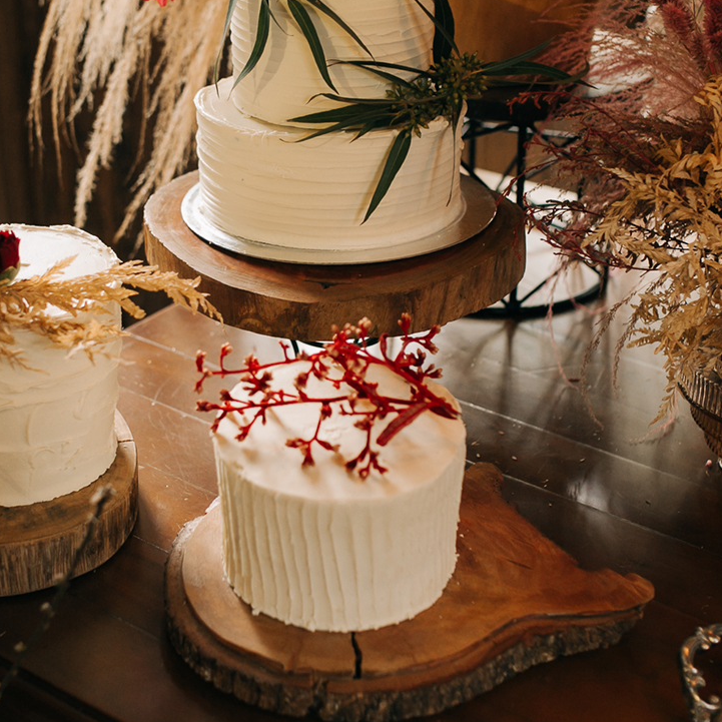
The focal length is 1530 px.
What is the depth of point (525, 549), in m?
0.986
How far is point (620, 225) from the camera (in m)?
1.021
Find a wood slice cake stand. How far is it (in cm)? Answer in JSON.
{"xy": [413, 653], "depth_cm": 90.2}
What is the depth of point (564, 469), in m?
1.131
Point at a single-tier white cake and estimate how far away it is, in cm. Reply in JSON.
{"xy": [10, 399], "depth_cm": 95.4}
